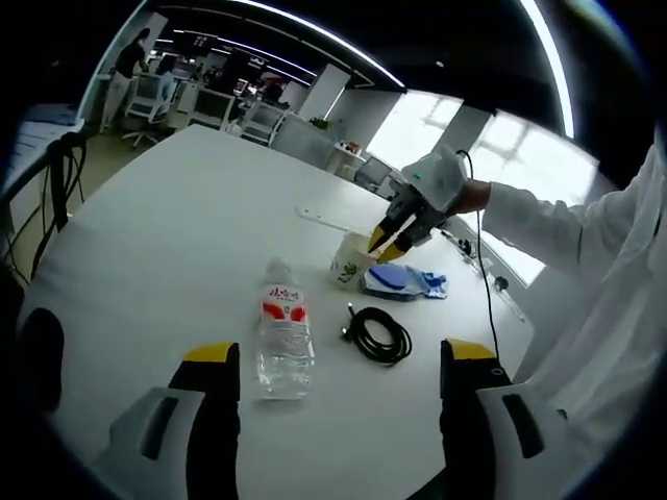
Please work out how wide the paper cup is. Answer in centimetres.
6
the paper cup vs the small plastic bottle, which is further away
paper cup
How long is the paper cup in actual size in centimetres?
10
